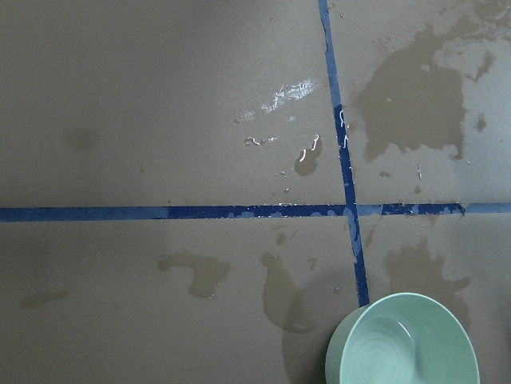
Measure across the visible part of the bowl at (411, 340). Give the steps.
True size ≈ 10.7 cm
Opposite edges: (332, 338), (469, 338)
Apparent size = 469 − 332 = 137 px
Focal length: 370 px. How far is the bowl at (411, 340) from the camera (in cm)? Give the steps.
Depth = focal length × true size / apparent size = 370 × 10.7 / 137 = 28.9 cm
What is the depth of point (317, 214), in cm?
31.9
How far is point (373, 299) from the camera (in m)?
0.316
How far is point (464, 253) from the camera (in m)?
0.354
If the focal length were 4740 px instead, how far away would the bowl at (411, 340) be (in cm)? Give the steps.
Depth = focal length × true size / apparent size = 4740 × 10.7 / 137 = 370.2 cm
